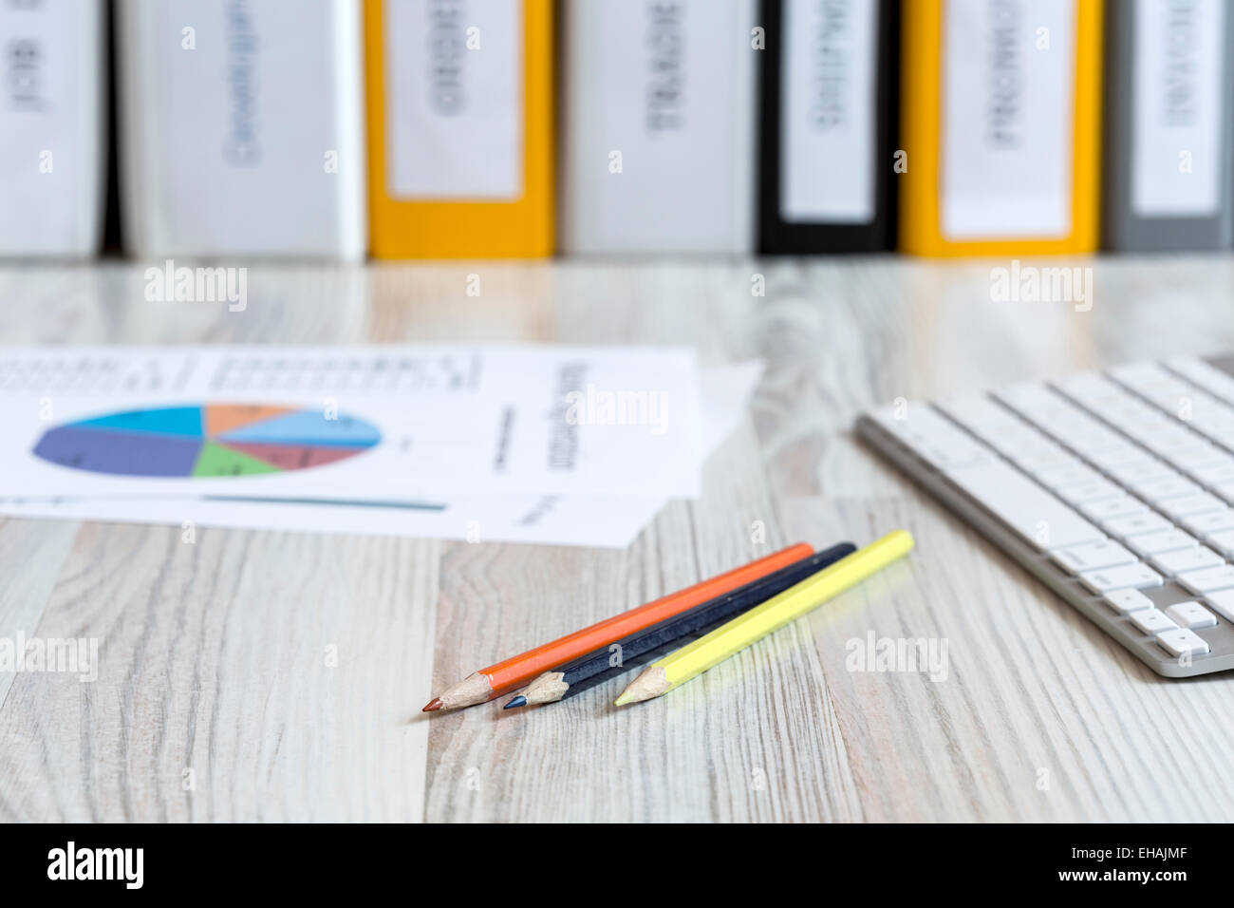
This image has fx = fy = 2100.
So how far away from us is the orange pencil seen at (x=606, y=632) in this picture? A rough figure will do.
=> 0.56 meters
